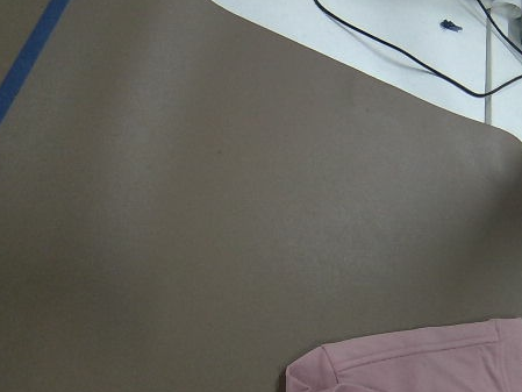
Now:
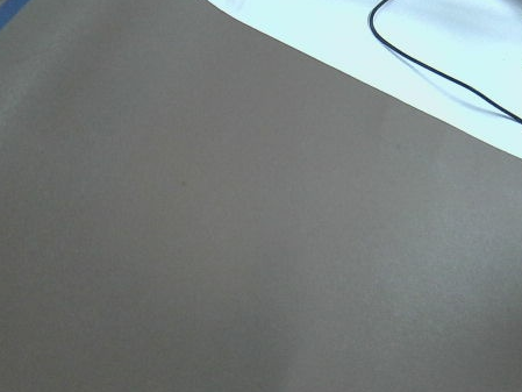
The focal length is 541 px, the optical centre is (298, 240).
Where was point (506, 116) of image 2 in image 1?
[430, 73]
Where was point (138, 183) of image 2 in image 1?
[186, 154]
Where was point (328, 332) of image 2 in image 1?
[338, 252]
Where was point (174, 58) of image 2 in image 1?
[189, 49]
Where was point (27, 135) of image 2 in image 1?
[95, 122]
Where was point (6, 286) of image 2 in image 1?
[112, 240]
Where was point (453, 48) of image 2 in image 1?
[382, 14]
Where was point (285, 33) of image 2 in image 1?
[243, 7]
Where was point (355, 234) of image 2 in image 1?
[345, 180]
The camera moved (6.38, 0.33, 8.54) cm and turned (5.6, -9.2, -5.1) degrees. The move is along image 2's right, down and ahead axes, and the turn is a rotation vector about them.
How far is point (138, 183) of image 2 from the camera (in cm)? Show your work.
Match in image 1: (186, 154)
Lens distortion: small
With the camera's turn undone = (186, 154) rotated by (-5.6, 9.2, 5.1) degrees = (281, 203)
Disparity in x = 281 - 138 = 143 px
Pixels from centre = 281 - 298 = -17 px
Depth = (focal length * move right - pixels from centre * move ahead) / disparity = (541 * 6.38 - (-17) * 8.54) / 143 = (3451.58 - (-145.18)) / 143 = 3596.76 / 143 = 25.2 cm
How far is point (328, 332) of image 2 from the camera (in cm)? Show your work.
Match in image 1: (338, 252)
Lens distortion: small
With the camera's turn undone = (338, 252) rotated by (-5.6, 9.2, 5.1) degrees = (424, 314)
Disparity in x = 424 - 328 = 96 px
Pixels from centre = 424 - 298 = 126 px
Depth = (focal length * move right - pixels from centre * move ahead) / disparity = (541 * 6.38 - 126 * 8.54) / 96 = (3451.58 - 1076.04) / 96 = 2375.54 / 96 = 24.7 cm
